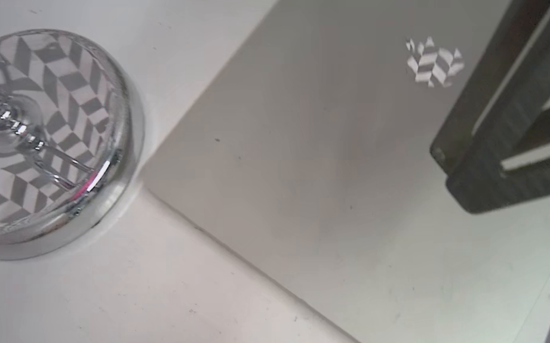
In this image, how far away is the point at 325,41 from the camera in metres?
0.283

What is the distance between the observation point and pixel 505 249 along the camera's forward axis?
0.690 ft

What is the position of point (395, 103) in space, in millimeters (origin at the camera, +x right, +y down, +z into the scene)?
(71, -35, 256)

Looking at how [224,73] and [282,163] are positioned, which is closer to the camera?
[282,163]

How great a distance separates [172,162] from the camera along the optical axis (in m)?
0.249

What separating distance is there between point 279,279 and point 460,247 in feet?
0.313

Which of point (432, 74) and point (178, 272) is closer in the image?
point (178, 272)

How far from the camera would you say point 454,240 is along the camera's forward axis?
0.215 meters

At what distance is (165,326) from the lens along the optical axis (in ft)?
0.696

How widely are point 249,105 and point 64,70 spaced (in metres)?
0.122

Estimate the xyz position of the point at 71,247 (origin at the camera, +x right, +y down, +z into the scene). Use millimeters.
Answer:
(-124, 44, 232)

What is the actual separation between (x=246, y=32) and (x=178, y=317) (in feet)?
0.624

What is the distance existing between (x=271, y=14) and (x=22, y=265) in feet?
0.735

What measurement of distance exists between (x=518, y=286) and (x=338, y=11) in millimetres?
192

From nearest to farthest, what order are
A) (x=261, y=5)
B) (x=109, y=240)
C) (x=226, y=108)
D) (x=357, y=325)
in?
(x=357, y=325) → (x=109, y=240) → (x=226, y=108) → (x=261, y=5)

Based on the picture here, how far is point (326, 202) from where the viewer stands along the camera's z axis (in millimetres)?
231

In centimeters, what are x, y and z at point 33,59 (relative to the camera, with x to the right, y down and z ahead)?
(-15.7, -6.6, 26.7)

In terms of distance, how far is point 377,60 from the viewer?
0.891 ft

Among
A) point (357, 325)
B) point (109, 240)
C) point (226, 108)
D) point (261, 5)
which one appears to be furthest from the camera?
point (261, 5)

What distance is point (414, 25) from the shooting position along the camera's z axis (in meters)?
0.281

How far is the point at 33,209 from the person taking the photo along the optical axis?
9.01 inches

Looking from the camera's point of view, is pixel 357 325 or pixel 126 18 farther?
pixel 126 18

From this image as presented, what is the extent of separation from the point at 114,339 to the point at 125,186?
87 mm
